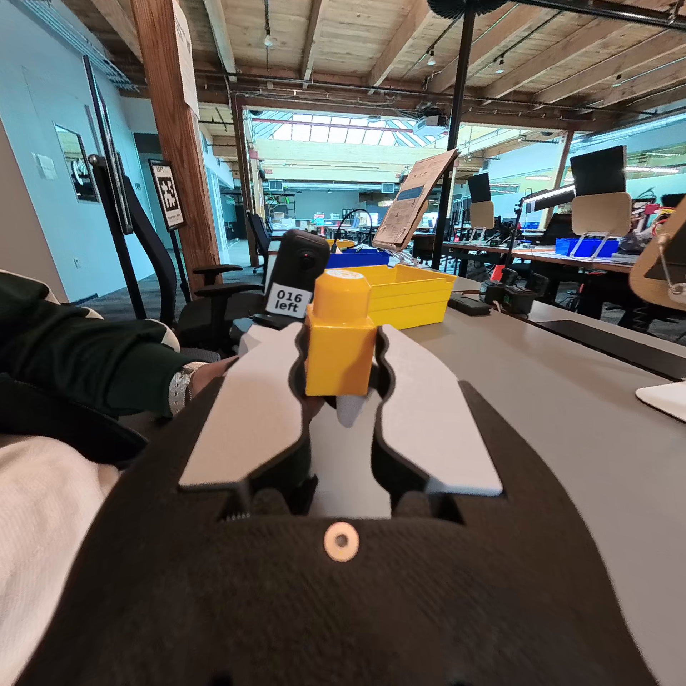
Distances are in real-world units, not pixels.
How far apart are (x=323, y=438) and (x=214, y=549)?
26.0 centimetres

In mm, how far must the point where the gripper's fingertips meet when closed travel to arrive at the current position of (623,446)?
335

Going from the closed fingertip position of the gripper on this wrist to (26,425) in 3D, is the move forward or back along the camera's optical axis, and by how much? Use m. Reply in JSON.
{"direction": "forward", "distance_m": 0.125}

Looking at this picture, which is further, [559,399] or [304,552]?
[559,399]

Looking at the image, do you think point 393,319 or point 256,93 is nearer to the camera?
point 393,319

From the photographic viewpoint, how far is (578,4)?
2938 millimetres

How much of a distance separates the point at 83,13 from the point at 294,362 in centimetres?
604.2

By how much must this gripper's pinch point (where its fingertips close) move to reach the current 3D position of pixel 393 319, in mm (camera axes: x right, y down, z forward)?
(100, -39, 425)

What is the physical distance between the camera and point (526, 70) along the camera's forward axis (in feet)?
15.57

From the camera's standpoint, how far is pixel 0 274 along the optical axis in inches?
12.11

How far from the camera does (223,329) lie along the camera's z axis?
1.10m

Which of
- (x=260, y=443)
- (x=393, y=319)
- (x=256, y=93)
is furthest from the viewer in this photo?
(x=256, y=93)

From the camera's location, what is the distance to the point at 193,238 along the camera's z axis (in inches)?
67.41

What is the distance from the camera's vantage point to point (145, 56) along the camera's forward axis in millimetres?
1372

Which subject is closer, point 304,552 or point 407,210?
point 304,552

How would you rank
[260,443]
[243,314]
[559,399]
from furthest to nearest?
[243,314], [559,399], [260,443]

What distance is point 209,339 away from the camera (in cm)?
113.4

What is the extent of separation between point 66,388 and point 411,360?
1.212ft

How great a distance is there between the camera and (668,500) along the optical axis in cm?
23.3

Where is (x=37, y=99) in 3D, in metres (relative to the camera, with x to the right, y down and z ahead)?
(-3.226, -2.570, 3.038)

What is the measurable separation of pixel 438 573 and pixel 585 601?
0.081ft

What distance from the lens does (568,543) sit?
0.179 ft

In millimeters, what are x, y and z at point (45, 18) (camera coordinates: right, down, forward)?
(-3145, -3432, 3043)

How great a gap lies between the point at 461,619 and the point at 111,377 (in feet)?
1.19

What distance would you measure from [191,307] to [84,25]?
507.5 cm

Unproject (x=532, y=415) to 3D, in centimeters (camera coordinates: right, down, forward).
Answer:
(22.0, 8.4, 33.5)

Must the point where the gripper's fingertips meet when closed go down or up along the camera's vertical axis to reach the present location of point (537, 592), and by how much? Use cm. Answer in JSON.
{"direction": "down", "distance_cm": 4.6}
